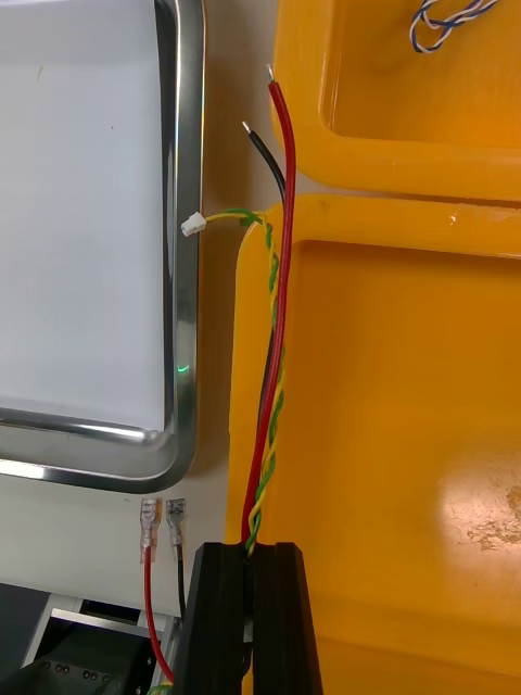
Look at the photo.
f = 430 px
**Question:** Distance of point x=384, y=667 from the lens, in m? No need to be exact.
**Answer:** It's 0.28 meters away.

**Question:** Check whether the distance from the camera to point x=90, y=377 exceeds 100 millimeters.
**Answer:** yep

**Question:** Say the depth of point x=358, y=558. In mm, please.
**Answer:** It's 265 millimeters away.

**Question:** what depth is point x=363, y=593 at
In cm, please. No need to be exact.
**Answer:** I'd estimate 27 centimeters.

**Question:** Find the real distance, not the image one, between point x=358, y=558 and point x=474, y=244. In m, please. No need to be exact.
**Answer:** The distance is about 0.21 meters.

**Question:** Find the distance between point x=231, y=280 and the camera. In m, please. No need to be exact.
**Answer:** That's 0.22 meters.

